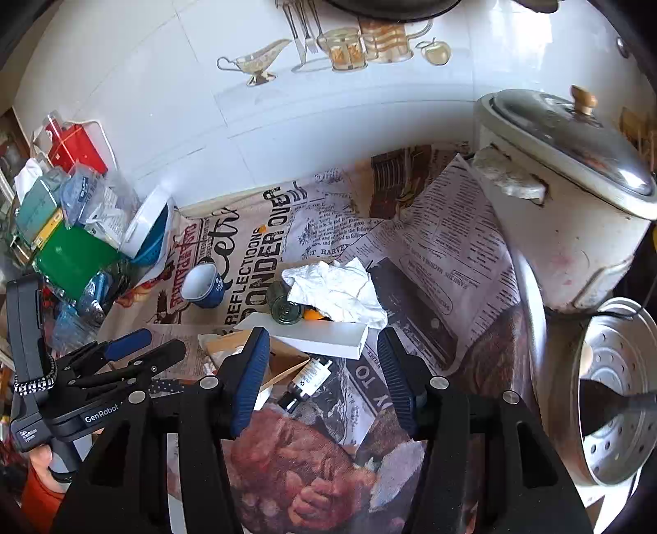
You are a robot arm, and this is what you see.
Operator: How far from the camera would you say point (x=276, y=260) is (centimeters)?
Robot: 41.3
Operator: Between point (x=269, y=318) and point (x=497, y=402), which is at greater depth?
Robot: point (x=269, y=318)
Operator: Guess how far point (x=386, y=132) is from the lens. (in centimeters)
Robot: 37.0
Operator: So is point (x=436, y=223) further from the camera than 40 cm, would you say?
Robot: no
